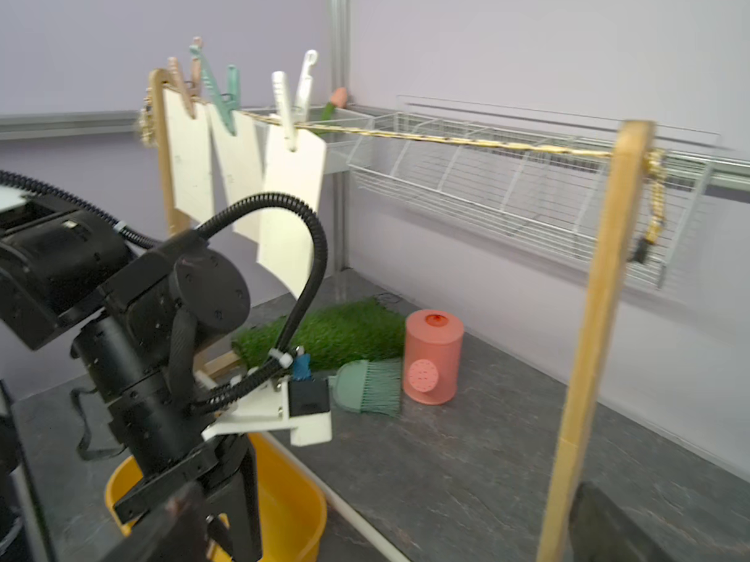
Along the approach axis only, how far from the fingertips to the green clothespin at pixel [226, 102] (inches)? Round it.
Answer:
15 in.
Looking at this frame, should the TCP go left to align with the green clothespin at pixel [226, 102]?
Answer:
Yes.
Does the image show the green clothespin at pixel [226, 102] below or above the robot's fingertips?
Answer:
Above.
